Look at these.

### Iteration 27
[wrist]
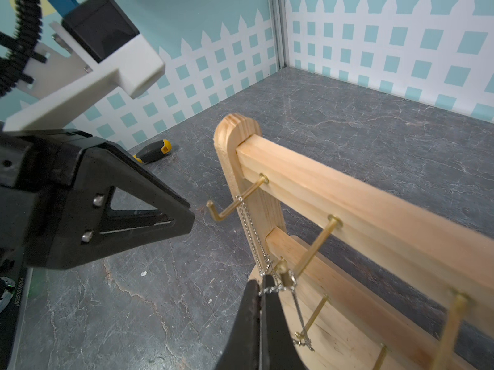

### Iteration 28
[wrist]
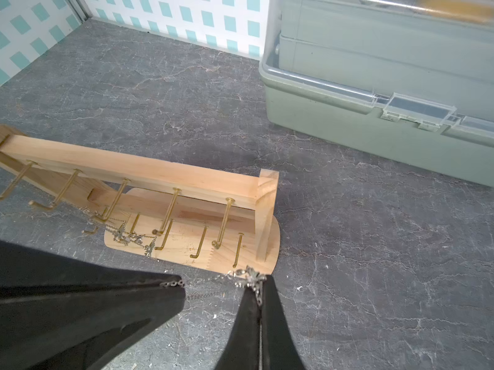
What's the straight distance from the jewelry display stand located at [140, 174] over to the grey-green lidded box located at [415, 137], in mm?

341

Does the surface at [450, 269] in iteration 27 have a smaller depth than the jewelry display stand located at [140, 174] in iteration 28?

yep

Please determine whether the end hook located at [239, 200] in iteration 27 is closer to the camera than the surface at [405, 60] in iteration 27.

yep

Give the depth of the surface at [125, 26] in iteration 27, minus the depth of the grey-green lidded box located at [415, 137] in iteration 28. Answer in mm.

-145

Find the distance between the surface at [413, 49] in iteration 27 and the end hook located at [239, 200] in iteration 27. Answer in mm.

521

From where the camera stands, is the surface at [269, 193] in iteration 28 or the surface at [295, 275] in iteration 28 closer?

surface at [269, 193] in iteration 28

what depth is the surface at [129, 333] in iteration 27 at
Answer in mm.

250

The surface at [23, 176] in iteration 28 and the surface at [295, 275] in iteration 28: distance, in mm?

293

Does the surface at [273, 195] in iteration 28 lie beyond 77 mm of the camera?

yep

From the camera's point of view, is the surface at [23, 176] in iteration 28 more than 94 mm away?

yep

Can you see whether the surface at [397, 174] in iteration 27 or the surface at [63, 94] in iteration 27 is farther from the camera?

surface at [397, 174] in iteration 27

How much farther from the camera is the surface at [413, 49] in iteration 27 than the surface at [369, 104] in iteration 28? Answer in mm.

135

